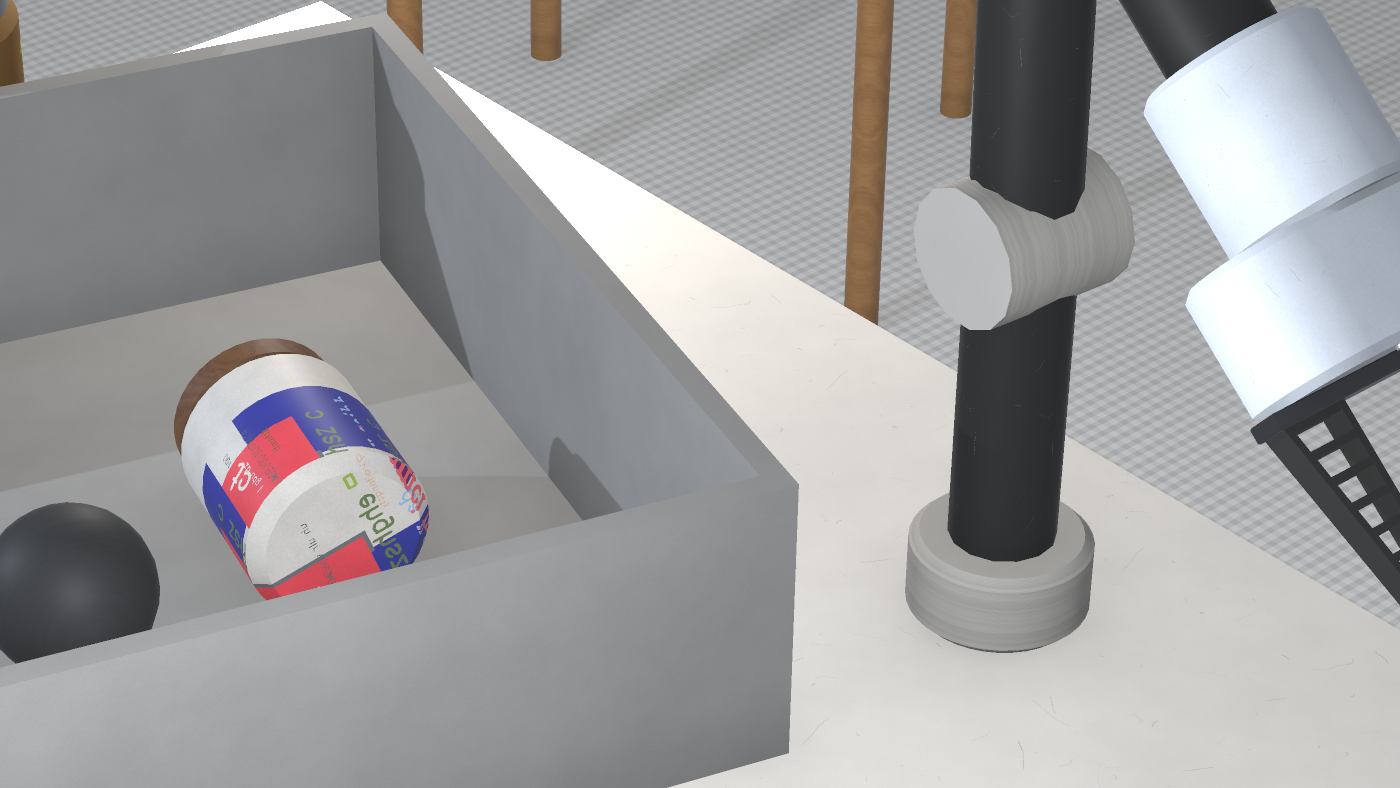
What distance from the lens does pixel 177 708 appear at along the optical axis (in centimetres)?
122.6

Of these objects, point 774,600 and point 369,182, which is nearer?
point 774,600

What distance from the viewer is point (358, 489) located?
54.74 inches

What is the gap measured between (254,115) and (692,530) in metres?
0.39

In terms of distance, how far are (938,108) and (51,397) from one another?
1.81 m

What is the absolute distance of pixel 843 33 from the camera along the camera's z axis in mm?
3396

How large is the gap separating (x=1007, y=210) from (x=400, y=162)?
36.5 cm

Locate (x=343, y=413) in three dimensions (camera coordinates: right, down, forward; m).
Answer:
(-0.137, 0.007, 1.413)

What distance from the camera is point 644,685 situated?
131.3cm

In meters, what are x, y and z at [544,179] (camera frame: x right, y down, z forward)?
(-0.073, -0.100, 1.722)

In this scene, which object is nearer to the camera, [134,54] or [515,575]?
[515,575]

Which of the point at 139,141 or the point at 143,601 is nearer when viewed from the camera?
the point at 143,601

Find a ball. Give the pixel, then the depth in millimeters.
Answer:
(73, 581), 1345 millimeters

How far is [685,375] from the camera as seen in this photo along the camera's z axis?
135.5 cm

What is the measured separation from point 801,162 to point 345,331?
63.64 inches

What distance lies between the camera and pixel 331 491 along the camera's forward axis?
4.545 feet

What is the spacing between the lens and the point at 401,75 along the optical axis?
156.6 centimetres

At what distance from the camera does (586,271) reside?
4.650 ft
